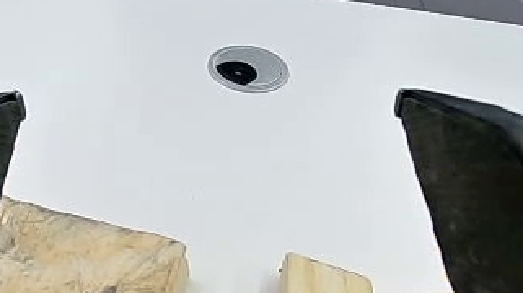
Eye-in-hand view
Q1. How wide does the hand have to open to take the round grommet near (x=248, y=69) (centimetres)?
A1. 5.8 centimetres

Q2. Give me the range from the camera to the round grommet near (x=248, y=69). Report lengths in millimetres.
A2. 361 millimetres

